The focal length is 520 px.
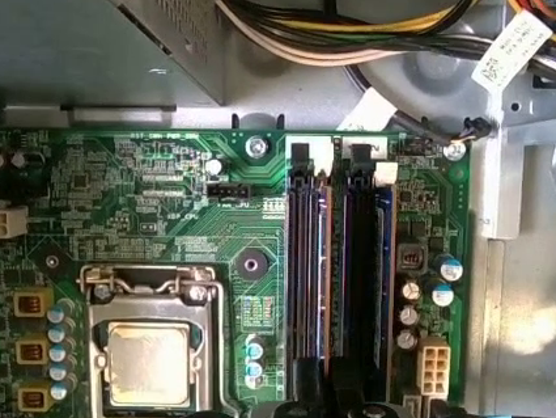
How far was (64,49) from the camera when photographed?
99mm

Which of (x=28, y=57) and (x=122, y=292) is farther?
(x=122, y=292)

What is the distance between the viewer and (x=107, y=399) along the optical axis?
0.195 metres

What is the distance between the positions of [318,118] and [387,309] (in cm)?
7.5

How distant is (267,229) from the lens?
0.192 meters

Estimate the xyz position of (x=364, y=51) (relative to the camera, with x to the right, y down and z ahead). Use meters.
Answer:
(0.031, -0.057, 0.188)

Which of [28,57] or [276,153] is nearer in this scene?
[28,57]

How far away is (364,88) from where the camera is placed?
0.624ft

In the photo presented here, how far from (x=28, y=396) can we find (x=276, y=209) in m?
0.118

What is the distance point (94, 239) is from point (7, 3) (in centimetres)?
13.2

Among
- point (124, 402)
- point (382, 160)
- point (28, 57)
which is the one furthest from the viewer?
point (124, 402)

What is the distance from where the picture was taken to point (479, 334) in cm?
20.7

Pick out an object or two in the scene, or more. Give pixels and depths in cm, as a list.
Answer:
- green motherboard (152, 199): 19.2 cm

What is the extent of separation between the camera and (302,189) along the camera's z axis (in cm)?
16.8

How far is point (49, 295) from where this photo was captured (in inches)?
7.51

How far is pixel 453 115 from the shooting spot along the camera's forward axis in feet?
0.645

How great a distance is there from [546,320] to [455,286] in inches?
2.03

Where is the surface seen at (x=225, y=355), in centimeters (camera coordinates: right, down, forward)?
(-2.0, 5.5, 19.5)
